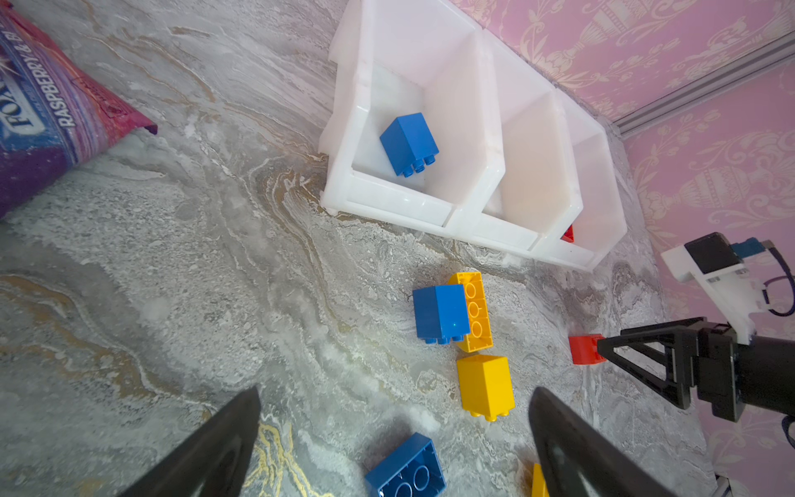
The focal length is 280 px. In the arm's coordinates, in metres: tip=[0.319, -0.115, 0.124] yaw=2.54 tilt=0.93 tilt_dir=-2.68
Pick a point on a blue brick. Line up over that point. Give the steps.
Blue brick: at (440, 302)
Where the gripper would land: (303, 371)
Gap right in the image ≈ 0.094 m
Gap up in the image ≈ 0.044 m
Image right, in the arm's axes = (cos(yaw), sin(yaw)) = (cos(2.54), sin(2.54)) = (-0.824, 0.566)
Image up, in the arm's axes = (-sin(yaw), cos(yaw)) = (-0.566, -0.824)
Move = gap right * image right + gap up * image up = 0.094 * (-0.824, 0.566) + 0.044 * (-0.566, -0.824) = (-0.102, 0.017) m
New position = tip + move = (0.319, -0.115) + (-0.102, 0.017) = (0.217, -0.098) m
Distance to move = sqrt((-0.102)^2 + 0.017^2) = 0.103 m
Already lined up (within 0.02 m)? 0.103 >= 0.02, so no
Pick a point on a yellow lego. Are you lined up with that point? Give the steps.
Yellow lego: at (484, 373)
Where the gripper would land: (303, 371)
Gap right in the image ≈ 0.139 m
Gap up in the image ≈ -0.008 m
Image right, in the arm's axes = (cos(yaw), sin(yaw)) = (cos(2.54), sin(2.54)) = (-0.824, 0.566)
Image up, in the arm's axes = (-sin(yaw), cos(yaw)) = (-0.566, -0.824)
Move = gap right * image right + gap up * image up = 0.139 * (-0.824, 0.566) + (-0.008) * (-0.566, -0.824) = (-0.110, 0.085) m
New position = tip + move = (0.319, -0.115) + (-0.110, 0.085) = (0.209, -0.030) m
Distance to move = sqrt((-0.110)^2 + 0.085^2) = 0.139 m
Lined up (within 0.02 m)? 0.139 >= 0.02, so no
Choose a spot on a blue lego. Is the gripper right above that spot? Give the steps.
Blue lego: at (407, 138)
Where the gripper would land: (303, 371)
Gap right in the image ≈ 0.061 m
Gap up in the image ≈ 0.171 m
Image right, in the arm's axes = (cos(yaw), sin(yaw)) = (cos(2.54), sin(2.54)) = (-0.824, 0.566)
Image up, in the arm's axes = (-sin(yaw), cos(yaw)) = (-0.566, -0.824)
Move = gap right * image right + gap up * image up = 0.061 * (-0.824, 0.566) + 0.171 * (-0.566, -0.824) = (-0.147, -0.106) m
New position = tip + move = (0.319, -0.115) + (-0.147, -0.106) = (0.172, -0.221) m
Distance to move = sqrt((-0.147)^2 + (-0.106)^2) = 0.181 m
Lined up (within 0.02 m)? 0.181 >= 0.02, so no
